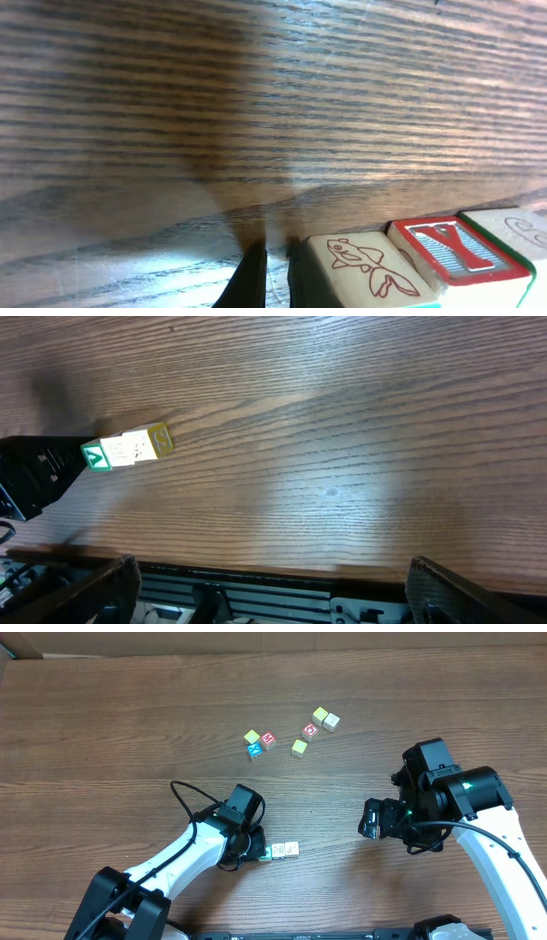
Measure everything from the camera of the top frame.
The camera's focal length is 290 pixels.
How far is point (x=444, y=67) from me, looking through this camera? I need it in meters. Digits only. 0.081
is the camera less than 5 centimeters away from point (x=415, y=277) Nope.
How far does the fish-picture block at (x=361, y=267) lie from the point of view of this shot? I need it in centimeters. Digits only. 8.4
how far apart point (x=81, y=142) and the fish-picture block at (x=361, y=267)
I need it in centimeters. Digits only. 8.2
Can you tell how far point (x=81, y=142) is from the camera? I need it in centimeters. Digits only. 6.9
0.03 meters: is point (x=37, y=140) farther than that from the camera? Yep.
